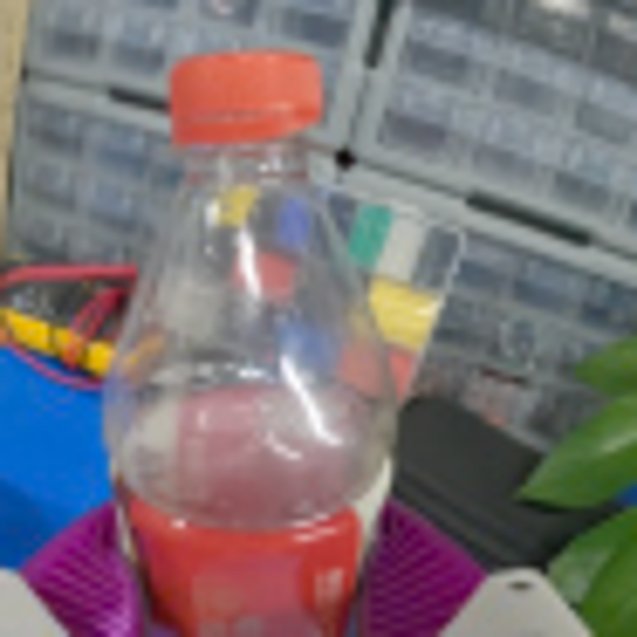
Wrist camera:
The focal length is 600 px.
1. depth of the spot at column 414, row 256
39 centimetres
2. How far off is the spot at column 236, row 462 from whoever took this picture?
9 centimetres
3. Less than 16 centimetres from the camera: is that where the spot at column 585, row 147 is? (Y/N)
N
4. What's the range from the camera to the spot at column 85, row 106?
43 centimetres
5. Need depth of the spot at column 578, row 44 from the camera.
35 centimetres
